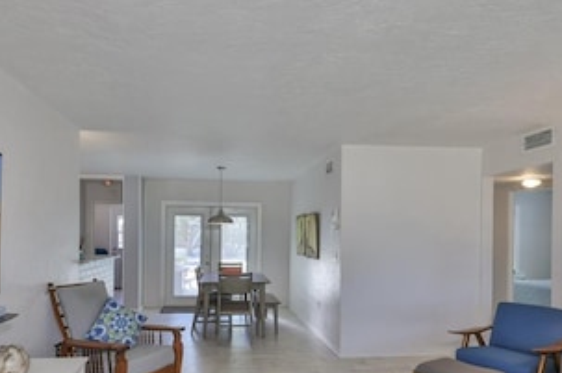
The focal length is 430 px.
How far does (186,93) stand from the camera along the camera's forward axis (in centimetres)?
323

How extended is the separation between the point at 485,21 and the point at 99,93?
2488 mm

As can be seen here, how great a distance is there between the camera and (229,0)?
79.1 inches

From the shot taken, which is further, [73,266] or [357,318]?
[357,318]

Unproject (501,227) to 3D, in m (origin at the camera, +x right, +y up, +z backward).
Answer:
(2.91, -0.59, -5.84)

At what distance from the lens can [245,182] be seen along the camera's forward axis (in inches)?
325

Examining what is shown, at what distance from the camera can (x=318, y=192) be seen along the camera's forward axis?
6.08 meters

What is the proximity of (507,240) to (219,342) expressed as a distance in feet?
13.0

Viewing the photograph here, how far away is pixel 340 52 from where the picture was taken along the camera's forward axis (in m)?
2.55

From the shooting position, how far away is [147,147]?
520 cm

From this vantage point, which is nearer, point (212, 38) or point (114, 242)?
point (212, 38)

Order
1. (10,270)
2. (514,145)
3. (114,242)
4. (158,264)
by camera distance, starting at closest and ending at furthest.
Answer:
1. (10,270)
2. (514,145)
3. (158,264)
4. (114,242)

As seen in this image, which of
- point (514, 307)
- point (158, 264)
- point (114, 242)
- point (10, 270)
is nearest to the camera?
point (10, 270)

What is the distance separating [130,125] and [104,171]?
11.5 ft

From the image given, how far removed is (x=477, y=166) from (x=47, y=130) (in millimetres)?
4458

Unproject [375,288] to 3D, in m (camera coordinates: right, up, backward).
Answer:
(1.06, -1.19, -4.84)

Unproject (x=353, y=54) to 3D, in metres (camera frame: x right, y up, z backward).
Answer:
(0.40, 0.71, -2.58)

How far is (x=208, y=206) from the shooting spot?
807 centimetres

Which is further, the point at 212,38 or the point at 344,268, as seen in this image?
the point at 344,268

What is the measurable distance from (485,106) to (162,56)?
8.23ft

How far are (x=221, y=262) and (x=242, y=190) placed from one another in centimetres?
142

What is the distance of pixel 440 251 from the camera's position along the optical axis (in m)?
5.00

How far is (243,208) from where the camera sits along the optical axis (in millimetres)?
8220
